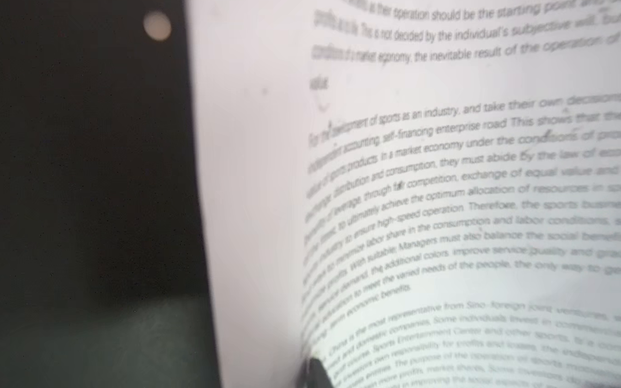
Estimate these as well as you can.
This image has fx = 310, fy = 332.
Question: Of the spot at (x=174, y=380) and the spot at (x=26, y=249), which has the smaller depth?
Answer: the spot at (x=26, y=249)

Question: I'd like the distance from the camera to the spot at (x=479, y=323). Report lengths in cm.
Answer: 13.2 cm

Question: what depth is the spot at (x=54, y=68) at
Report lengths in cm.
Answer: 8.2 cm

